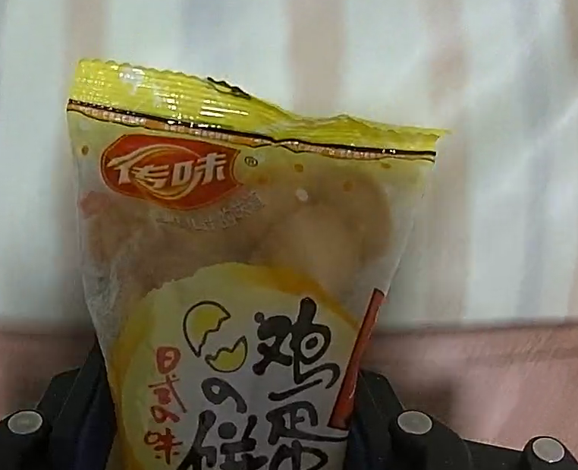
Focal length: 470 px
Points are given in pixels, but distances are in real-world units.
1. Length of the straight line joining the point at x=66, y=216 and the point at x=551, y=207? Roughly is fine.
141 millimetres
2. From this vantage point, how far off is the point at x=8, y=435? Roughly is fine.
66 millimetres
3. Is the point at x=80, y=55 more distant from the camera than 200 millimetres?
nope
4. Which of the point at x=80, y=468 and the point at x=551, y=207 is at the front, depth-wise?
the point at x=80, y=468
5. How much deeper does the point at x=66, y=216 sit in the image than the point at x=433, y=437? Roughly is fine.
52 millimetres
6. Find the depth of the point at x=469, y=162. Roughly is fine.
121 millimetres
